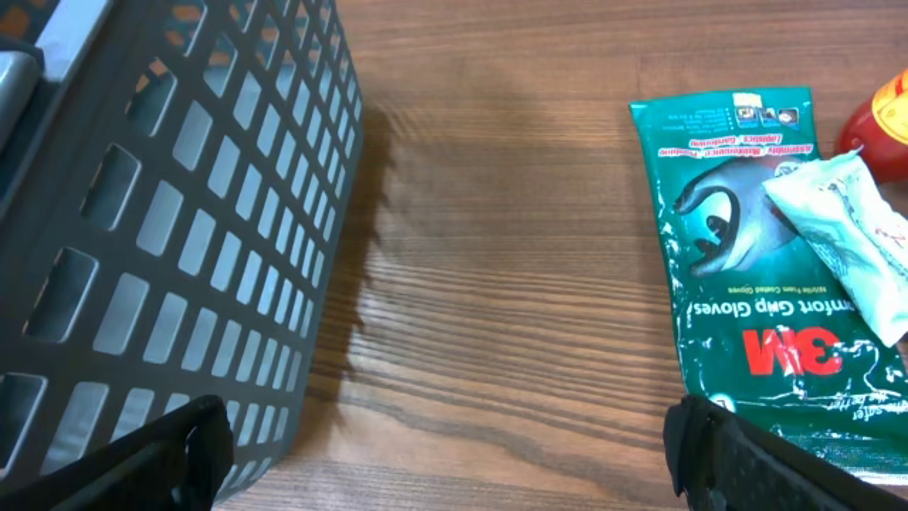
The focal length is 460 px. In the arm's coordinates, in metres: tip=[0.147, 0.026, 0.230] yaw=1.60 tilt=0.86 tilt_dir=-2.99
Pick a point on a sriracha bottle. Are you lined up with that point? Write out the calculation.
Sriracha bottle: at (874, 129)
Where the gripper would land if lowered vertically: (503, 438)
Gap right in the image ≈ 0.271 m
Gap up in the image ≈ 0.202 m
Image right, in the arm's axes = (cos(yaw), sin(yaw)) = (cos(1.60), sin(1.60)) = (-0.029, 1.000)
Image up, in the arm's axes = (-sin(yaw), cos(yaw)) = (-1.000, -0.029)
Move = gap right × image right + gap up × image up = 0.271 × (-0.029, 1.000) + 0.202 × (-1.000, -0.029) = (-0.210, 0.265) m
Target = tip + move = (0.147, 0.026) + (-0.210, 0.265) = (-0.063, 0.291) m
Length of the move = √((-0.210)² + 0.265²) = 0.338 m
Lined up (within 0.02 m)? 0.338 ≥ 0.02, so no
